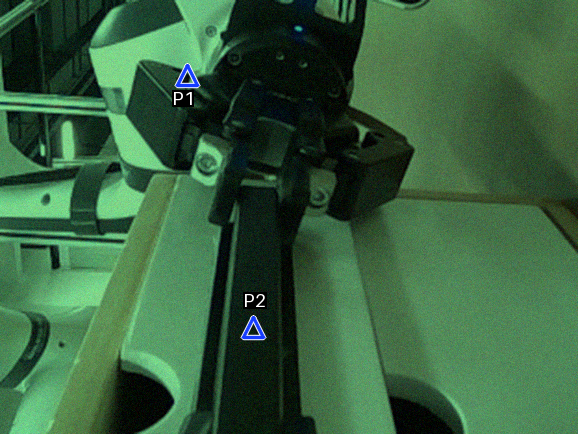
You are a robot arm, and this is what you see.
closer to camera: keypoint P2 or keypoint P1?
keypoint P2
